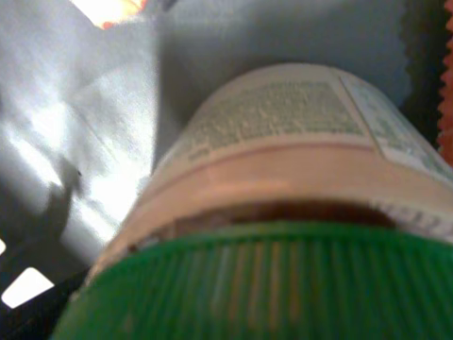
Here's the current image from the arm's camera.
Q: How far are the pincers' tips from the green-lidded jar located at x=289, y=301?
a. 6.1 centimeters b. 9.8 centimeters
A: a
